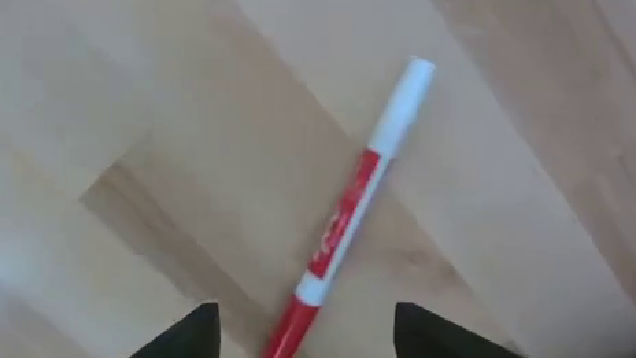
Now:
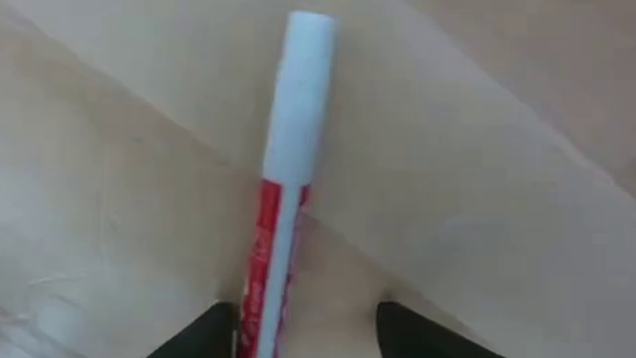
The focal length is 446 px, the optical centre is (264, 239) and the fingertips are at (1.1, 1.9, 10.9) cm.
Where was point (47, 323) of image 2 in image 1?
[188, 227]
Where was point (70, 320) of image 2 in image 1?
[206, 225]
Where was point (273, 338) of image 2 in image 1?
[344, 251]
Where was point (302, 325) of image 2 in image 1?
[361, 253]
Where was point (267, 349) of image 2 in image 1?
[339, 258]
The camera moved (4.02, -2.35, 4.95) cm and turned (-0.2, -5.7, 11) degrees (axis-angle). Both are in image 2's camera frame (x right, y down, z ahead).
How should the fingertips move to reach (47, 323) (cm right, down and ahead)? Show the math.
Match in image 1: (188, 227)
Lens distortion: small
Without the rotation = (188, 227) rotated by (0.2, 5.7, -11) degrees = (232, 236)
Parallax in x = 232 - 47 = 185 px
Pixels from centre = 232 - 264 = -32 px
Depth = (focal length * move right - pixels from centre * move ahead) / parallax = (446 * 4.02 - (-32) * 4.95) / 185 = (1792.92 - (-158.4)) / 185 = 1951.32 / 185 = 10.5 cm
Right of the camera = (x - centre x) * depth / focal length = (47 - 264) * 10.5 / 446 = -5.1 cm
Down from the camera = (y - centre y) * depth / focal length = (323 - 239) * 10.5 / 446 = 2.0 cm
From the fingertips = (right, down, depth) - fingertips = (-5.1, 2.0, 10.5) - (1.1, 1.9, 10.9) = (-6.2, 0.1, -0.4) cm
Between the fingers? no
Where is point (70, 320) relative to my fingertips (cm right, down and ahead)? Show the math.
Match in image 1: (206, 225)
Lens distortion: small
Without the rotation = (206, 225) rotated by (0.2, 5.7, -11) degrees = (249, 231)
Parallax in x = 249 - 70 = 179 px
Pixels from centre = 249 - 264 = -15 px
Depth = (focal length * move right - pixels from centre * move ahead) / parallax = (446 * 4.02 - (-15) * 4.95) / 179 = (1792.92 - (-74.25)) / 179 = 1867.17 / 179 = 10.4 cm
Right of the camera = (x - centre x) * depth / focal length = (70 - 264) * 10.4 / 446 = -4.5 cm
Down from the camera = (y - centre y) * depth / focal length = (320 - 239) * 10.4 / 446 = 1.9 cm
From the fingertips = (right, down, depth) - fingertips = (-4.5, 1.9, 10.4) - (1.1, 1.9, 10.9) = (-5.6, 0.0, -0.5) cm
Between the fingers? no
